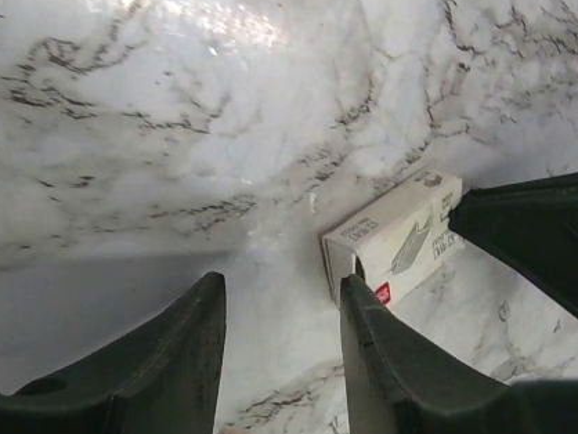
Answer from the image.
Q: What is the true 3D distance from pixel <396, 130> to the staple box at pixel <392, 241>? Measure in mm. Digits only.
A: 39
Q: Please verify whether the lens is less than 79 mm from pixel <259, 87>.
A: no
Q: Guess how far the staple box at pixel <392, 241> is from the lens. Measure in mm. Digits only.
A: 175
